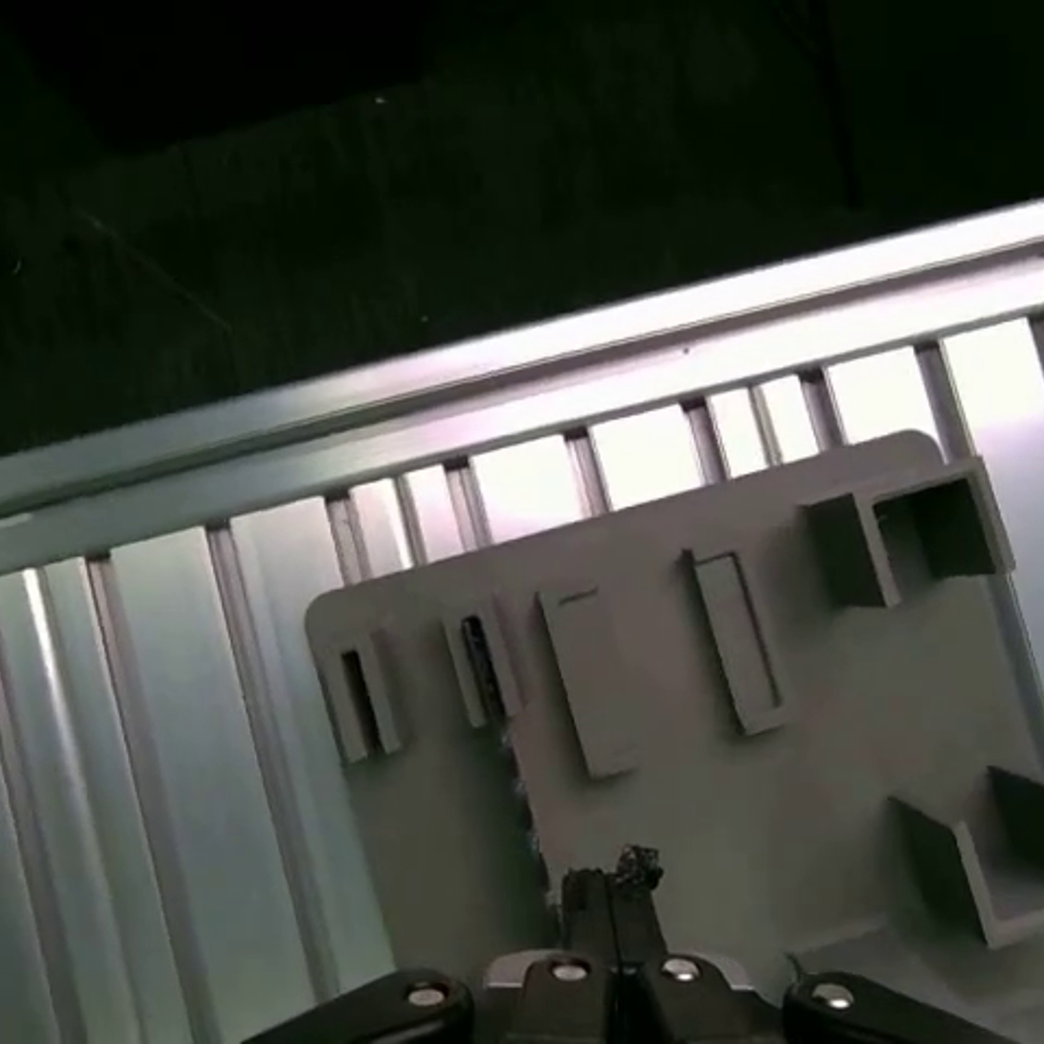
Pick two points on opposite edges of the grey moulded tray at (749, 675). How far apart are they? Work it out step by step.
Real size ≈ 20.7 cm
Edge pixels: (385, 910), (1028, 729)
Size in pixels = √((1028 - 385)² + (910 - 729)²) = 668 px
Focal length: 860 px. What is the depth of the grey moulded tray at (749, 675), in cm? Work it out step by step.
Depth = focal length · real size / size in pixels = 860 · 20.7 / 668 = 26.6 cm
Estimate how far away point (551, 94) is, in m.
1.11
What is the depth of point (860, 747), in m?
0.27
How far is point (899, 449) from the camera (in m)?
0.27
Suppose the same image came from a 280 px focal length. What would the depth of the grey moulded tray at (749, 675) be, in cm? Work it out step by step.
Depth = focal length · real size / size in pixels = 280 · 20.7 / 668 = 8.7 cm
